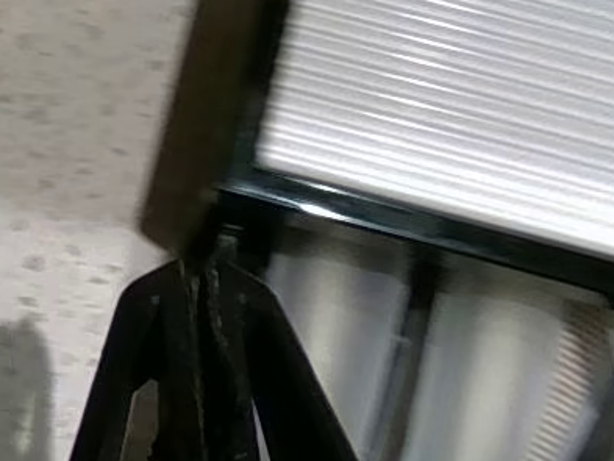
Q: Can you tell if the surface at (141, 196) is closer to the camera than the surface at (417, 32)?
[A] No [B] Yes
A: [A] No
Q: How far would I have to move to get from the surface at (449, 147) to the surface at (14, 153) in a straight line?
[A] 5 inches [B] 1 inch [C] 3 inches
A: [A] 5 inches
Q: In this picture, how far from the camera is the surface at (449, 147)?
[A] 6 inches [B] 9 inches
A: [B] 9 inches
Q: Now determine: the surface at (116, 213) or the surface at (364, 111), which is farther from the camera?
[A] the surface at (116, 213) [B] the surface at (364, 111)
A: [A] the surface at (116, 213)
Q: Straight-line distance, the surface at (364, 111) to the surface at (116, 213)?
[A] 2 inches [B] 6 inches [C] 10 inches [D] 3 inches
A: [D] 3 inches
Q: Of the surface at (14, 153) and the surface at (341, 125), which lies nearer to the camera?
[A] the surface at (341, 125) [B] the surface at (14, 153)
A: [A] the surface at (341, 125)
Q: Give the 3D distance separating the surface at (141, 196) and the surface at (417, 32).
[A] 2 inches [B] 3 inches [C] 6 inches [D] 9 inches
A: [B] 3 inches
